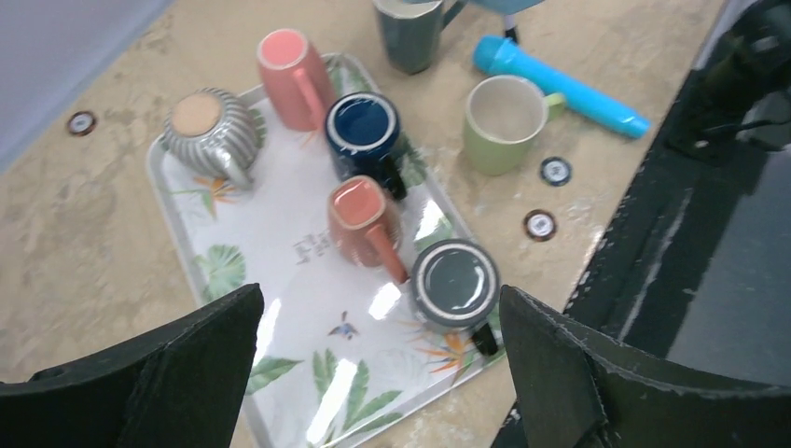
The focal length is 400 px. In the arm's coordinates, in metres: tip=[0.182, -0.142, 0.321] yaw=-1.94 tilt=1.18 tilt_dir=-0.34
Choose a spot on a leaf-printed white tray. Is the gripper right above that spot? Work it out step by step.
Leaf-printed white tray: pixel (353, 368)
Spot straight below the gripper: (410, 342)
Offset right in the picture: about -0.061 m
Offset up in the picture: about -0.027 m
Picture right, in the arm's axes = (cos(yaw), sin(yaw)) = (cos(-1.94), sin(-1.94)) = (-0.361, -0.933)
Picture up, in the arm's axes = (-sin(yaw), cos(yaw)) = (0.933, -0.361)
Move = offset right * picture right + offset up * picture up = -0.061 * (-0.361, -0.933) + (-0.027) * (0.933, -0.361) = (-0.003, 0.067) m
Target = tip + move = (0.182, -0.142) + (-0.003, 0.067) = (0.179, -0.075) m
Distance to move = sqrt((-0.003)^2 + 0.067^2) = 0.067 m
Lined up (within 0.02 m)? 0.067 >= 0.02, so no
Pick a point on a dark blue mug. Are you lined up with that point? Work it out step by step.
Dark blue mug: pixel (364, 123)
Spot straight below the gripper: (410, 342)
Offset right in the picture: about -0.045 m
Offset up in the picture: about 0.218 m
Picture right, in the arm's axes = (cos(yaw), sin(yaw)) = (cos(-1.94), sin(-1.94)) = (-0.361, -0.933)
Picture up, in the arm's axes = (-sin(yaw), cos(yaw)) = (0.933, -0.361)
Move = offset right * picture right + offset up * picture up = -0.045 * (-0.361, -0.933) + 0.218 * (0.933, -0.361) = (0.220, -0.037) m
Target = tip + move = (0.182, -0.142) + (0.220, -0.037) = (0.402, -0.179) m
Distance to move = sqrt(0.220^2 + (-0.037)^2) = 0.223 m
Lined up (within 0.02 m)? 0.223 >= 0.02, so no
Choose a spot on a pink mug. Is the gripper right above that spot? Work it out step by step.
Pink mug: pixel (295, 78)
Spot straight below the gripper: (410, 342)
Offset right in the picture: about -0.122 m
Offset up in the picture: about 0.273 m
Picture right, in the arm's axes = (cos(yaw), sin(yaw)) = (cos(-1.94), sin(-1.94)) = (-0.361, -0.933)
Picture up, in the arm's axes = (-sin(yaw), cos(yaw)) = (0.933, -0.361)
Move = offset right * picture right + offset up * picture up = -0.122 * (-0.361, -0.933) + 0.273 * (0.933, -0.361) = (0.299, 0.015) m
Target = tip + move = (0.182, -0.142) + (0.299, 0.015) = (0.481, -0.127) m
Distance to move = sqrt(0.299^2 + 0.015^2) = 0.299 m
Lined up (within 0.02 m)? 0.299 >= 0.02, so no
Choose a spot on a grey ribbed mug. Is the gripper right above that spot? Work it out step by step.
Grey ribbed mug: pixel (210, 125)
Spot straight below the gripper: (410, 342)
Offset right in the picture: about -0.216 m
Offset up in the picture: about 0.224 m
Picture right, in the arm's axes = (cos(yaw), sin(yaw)) = (cos(-1.94), sin(-1.94)) = (-0.361, -0.933)
Picture up, in the arm's axes = (-sin(yaw), cos(yaw)) = (0.933, -0.361)
Move = offset right * picture right + offset up * picture up = -0.216 * (-0.361, -0.933) + 0.224 * (0.933, -0.361) = (0.287, 0.121) m
Target = tip + move = (0.182, -0.142) + (0.287, 0.121) = (0.469, -0.021) m
Distance to move = sqrt(0.287^2 + 0.121^2) = 0.311 m
Lined up (within 0.02 m)? 0.311 >= 0.02, so no
